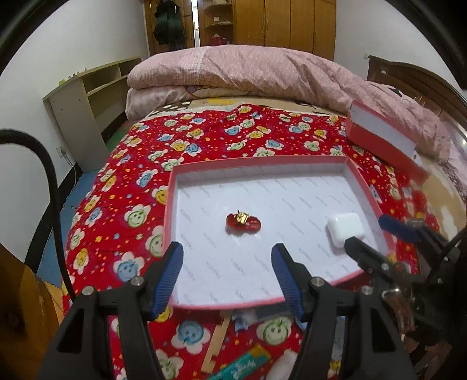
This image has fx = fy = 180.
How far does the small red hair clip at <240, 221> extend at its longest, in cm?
Around 4.2 cm
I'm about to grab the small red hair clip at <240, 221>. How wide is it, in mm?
Around 20 mm
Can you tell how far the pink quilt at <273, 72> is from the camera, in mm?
Around 538 mm
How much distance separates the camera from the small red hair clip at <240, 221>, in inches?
Around 7.9 in
